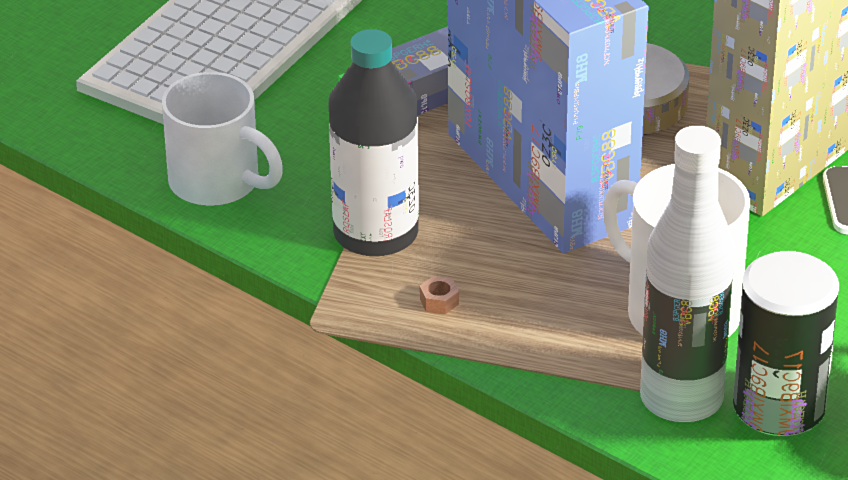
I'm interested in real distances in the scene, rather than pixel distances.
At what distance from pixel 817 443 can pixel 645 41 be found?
317mm

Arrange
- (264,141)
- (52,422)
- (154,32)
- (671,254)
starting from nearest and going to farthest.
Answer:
1. (671,254)
2. (264,141)
3. (154,32)
4. (52,422)

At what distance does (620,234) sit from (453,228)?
0.459 ft

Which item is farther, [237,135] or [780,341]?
[237,135]

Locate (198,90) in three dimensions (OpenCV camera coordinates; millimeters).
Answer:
(-175, -116, 2362)

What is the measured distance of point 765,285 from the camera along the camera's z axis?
82.21 inches

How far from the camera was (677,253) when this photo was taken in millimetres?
2068

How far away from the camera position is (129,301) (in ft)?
11.51

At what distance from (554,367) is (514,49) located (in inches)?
9.46

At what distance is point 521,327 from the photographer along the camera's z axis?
2238 millimetres

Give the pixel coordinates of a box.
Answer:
[551,105]

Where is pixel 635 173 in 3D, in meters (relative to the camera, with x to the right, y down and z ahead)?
(0.159, -0.050, 2.290)

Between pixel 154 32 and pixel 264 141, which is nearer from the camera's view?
pixel 264 141

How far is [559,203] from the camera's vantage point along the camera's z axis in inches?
89.62

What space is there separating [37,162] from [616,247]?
473 millimetres

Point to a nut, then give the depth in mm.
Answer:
(439, 289), 2263 mm

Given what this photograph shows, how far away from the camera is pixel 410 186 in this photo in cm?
227.5

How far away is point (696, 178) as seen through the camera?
2.04 meters

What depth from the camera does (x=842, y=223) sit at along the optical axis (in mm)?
2316
